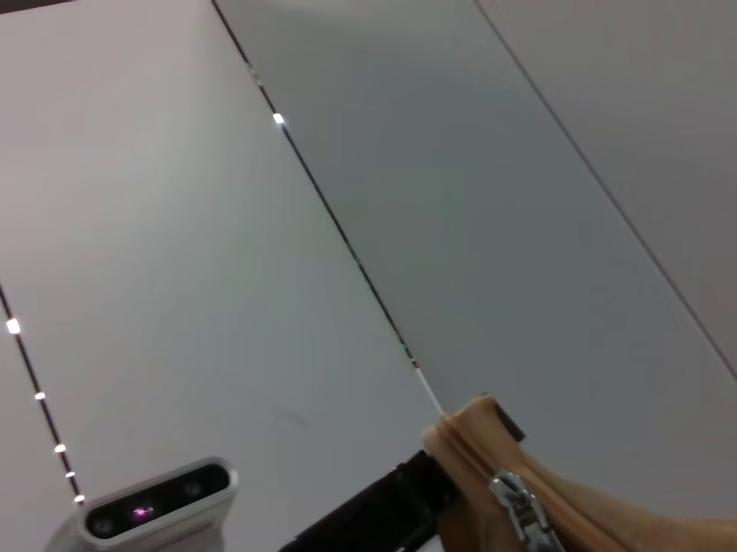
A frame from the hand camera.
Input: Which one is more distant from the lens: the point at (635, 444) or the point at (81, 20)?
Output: point at (81, 20)
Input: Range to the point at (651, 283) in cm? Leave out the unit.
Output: 54.8
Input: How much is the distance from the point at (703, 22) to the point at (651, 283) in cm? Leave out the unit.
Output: 19.4
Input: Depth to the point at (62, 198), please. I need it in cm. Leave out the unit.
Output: 86.3
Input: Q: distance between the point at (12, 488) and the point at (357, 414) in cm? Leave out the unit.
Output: 37.5
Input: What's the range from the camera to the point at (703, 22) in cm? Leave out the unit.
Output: 45.2
